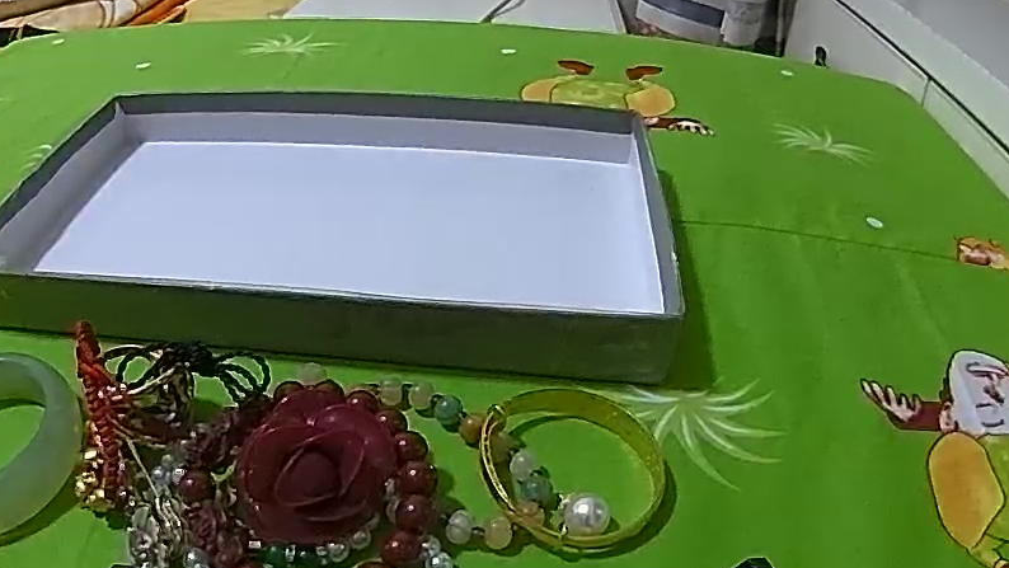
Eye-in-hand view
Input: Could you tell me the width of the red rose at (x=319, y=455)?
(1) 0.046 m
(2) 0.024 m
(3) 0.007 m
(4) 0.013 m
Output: (1) 0.046 m
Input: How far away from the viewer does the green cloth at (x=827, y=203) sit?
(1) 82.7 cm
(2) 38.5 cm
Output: (2) 38.5 cm
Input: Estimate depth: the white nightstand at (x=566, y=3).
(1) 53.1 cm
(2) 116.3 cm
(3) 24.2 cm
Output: (2) 116.3 cm
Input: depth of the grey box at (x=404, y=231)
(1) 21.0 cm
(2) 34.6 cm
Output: (2) 34.6 cm
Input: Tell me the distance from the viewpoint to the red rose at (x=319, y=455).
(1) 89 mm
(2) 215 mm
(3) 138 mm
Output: (2) 215 mm
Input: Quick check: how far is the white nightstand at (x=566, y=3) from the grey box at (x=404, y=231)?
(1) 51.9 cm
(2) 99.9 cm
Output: (2) 99.9 cm
